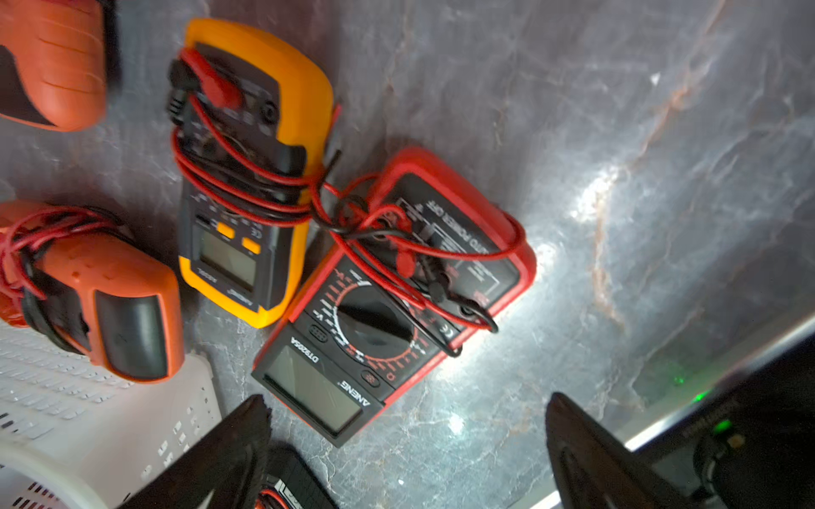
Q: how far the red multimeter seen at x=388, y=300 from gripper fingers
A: 0.063 m.
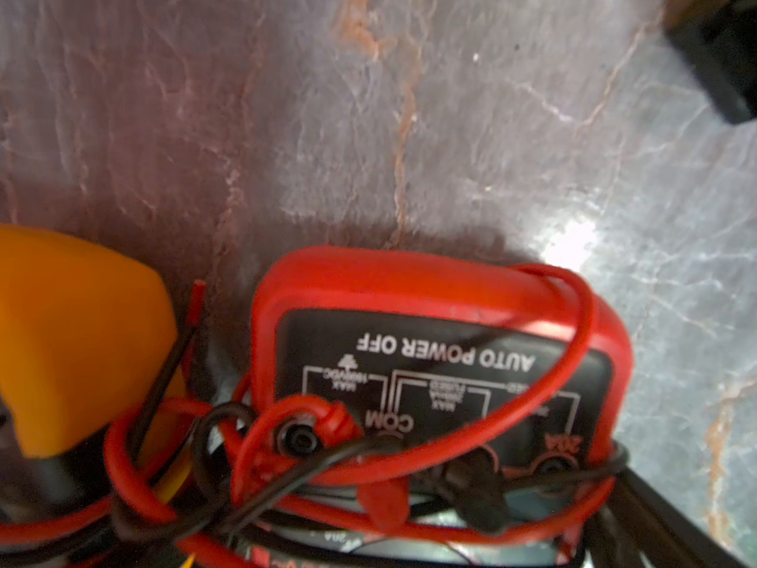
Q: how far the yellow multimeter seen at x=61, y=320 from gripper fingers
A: 0.086 m.
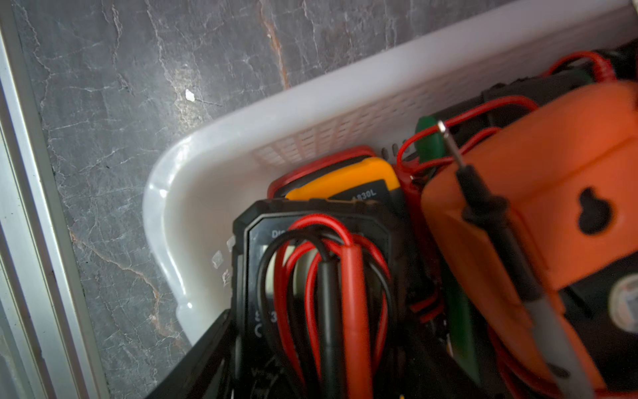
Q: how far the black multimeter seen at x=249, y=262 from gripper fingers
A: 0.041 m.
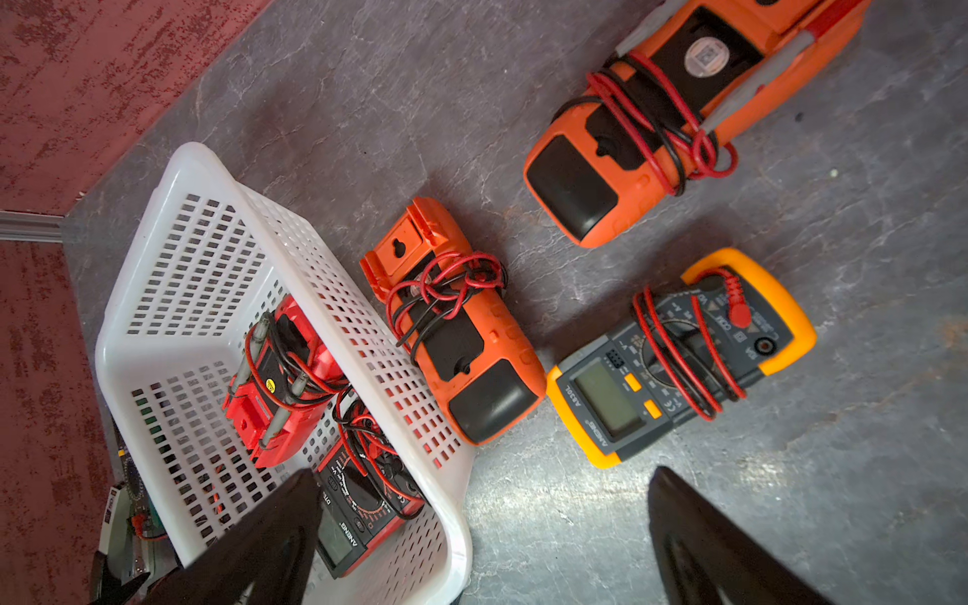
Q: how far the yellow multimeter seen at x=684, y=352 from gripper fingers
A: 0.148 m.
